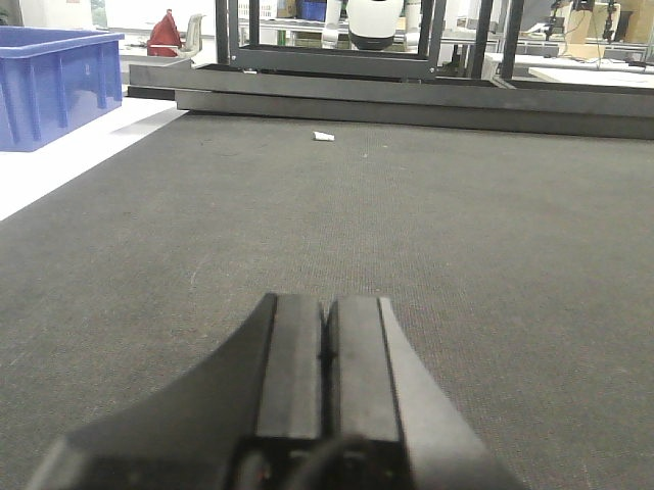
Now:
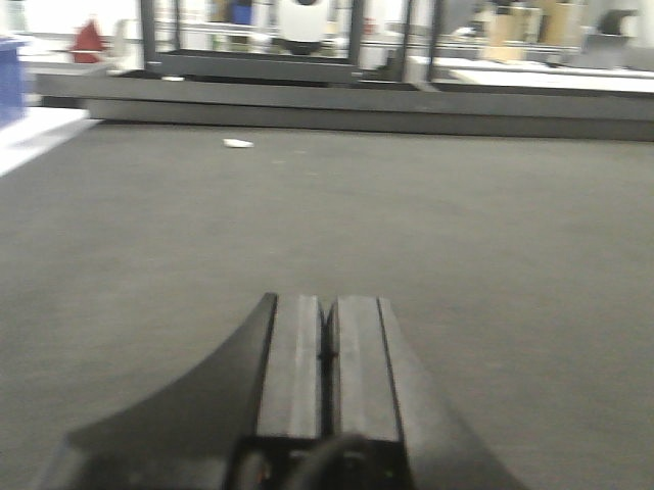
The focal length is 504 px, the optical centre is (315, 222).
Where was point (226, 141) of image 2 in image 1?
[312, 134]
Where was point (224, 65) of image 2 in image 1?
[303, 60]
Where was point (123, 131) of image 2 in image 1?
[211, 122]
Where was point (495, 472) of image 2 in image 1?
on the gripper
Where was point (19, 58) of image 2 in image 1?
[118, 50]
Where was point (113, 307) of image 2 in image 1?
[230, 288]
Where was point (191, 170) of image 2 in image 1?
[281, 162]
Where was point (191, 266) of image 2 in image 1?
[296, 254]
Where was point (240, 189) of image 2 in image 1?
[331, 181]
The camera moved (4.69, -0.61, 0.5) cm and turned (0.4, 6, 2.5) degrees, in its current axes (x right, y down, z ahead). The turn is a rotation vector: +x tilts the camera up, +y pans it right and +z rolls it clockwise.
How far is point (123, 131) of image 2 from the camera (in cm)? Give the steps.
Match in image 1: (211, 122)
Lens distortion: small
Without the rotation = (211, 122) rotated by (-0.4, -6, -2.5) degrees = (150, 129)
Disparity in x = 150 − 123 = 27 px
Pixels from centre = 150 − 315 = -165 px
Depth = (focal length × move right − pixels from centre × move ahead) ÷ disparity = (504 × 4.69 − (-165) × 0.5) ÷ 27 = (2363.76 − (-82.5)) ÷ 27 = 2446.26 ÷ 27 = 90.6 cm
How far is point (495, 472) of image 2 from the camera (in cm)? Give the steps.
Match in image 1: it moves with the camera, so can't triangulate
Estimated depth ≈ 7.0 cm
